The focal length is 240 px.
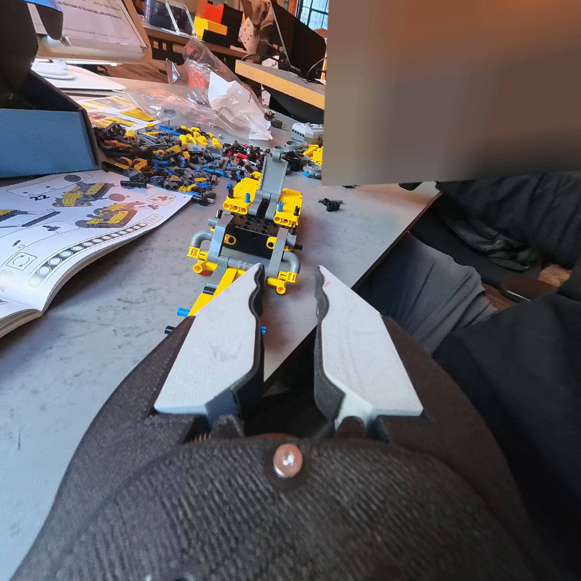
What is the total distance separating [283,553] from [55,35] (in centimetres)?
35.1

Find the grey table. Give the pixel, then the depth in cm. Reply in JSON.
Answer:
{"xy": [93, 346], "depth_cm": 14.0}

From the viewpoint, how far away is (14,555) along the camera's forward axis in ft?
0.277

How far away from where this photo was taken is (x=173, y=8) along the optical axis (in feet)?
4.933

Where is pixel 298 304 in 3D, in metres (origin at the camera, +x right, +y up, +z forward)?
(0.006, -0.011, 0.202)

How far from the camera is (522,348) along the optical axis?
20.6cm

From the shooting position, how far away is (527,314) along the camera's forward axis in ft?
0.765

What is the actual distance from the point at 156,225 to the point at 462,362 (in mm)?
318

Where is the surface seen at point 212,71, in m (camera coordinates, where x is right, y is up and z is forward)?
(-0.144, 0.405, 0.451)

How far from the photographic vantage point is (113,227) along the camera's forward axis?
8.04 inches

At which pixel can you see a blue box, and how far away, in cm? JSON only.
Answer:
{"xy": [41, 141], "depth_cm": 22.3}

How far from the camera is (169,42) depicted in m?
1.601

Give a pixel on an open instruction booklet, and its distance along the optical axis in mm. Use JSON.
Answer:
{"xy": [71, 226], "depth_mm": 187}

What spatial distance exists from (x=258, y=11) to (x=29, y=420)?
2.899 m

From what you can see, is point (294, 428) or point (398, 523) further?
point (294, 428)

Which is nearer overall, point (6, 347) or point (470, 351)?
point (6, 347)

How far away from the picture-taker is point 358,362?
0.076m

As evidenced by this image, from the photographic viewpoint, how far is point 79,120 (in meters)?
0.234

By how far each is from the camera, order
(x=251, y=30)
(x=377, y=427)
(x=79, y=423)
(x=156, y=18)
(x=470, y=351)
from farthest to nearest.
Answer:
(x=251, y=30)
(x=156, y=18)
(x=470, y=351)
(x=79, y=423)
(x=377, y=427)

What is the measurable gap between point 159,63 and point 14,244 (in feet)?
17.283
